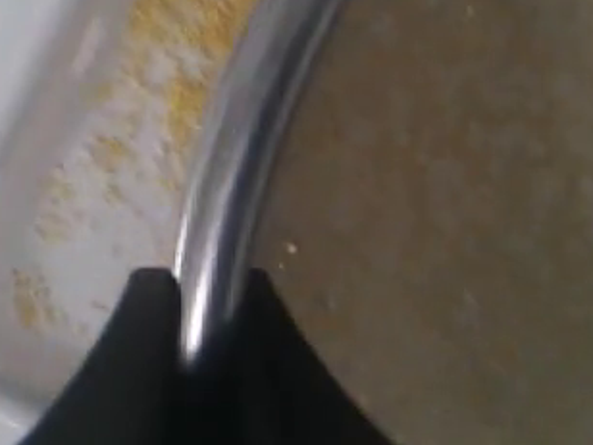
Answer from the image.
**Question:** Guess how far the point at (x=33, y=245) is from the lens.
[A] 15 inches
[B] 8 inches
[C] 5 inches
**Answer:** [B] 8 inches

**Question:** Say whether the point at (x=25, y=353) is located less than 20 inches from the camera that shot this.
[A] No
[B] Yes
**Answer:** [B] Yes

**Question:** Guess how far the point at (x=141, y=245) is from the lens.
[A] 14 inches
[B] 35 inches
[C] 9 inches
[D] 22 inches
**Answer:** [C] 9 inches

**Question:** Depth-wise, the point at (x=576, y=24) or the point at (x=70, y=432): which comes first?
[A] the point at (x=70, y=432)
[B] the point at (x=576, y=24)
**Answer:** [A] the point at (x=70, y=432)

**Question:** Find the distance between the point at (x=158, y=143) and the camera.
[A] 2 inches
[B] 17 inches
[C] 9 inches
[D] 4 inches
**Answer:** [C] 9 inches

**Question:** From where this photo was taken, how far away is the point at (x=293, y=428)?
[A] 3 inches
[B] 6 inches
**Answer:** [A] 3 inches

